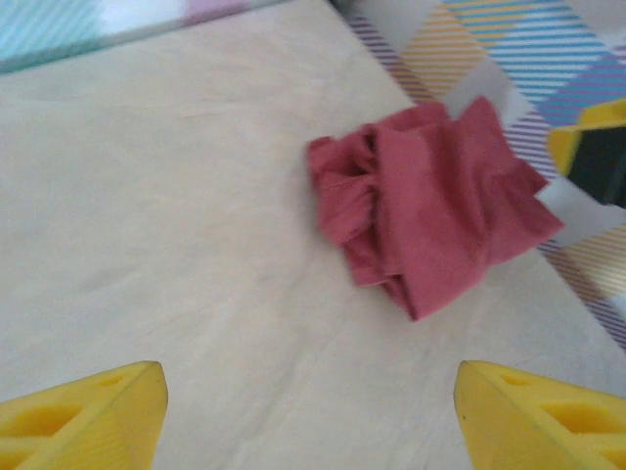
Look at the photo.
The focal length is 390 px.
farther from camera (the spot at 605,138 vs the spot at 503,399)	the spot at 605,138
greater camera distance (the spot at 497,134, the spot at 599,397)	the spot at 497,134
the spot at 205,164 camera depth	34 cm
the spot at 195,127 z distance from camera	35 cm
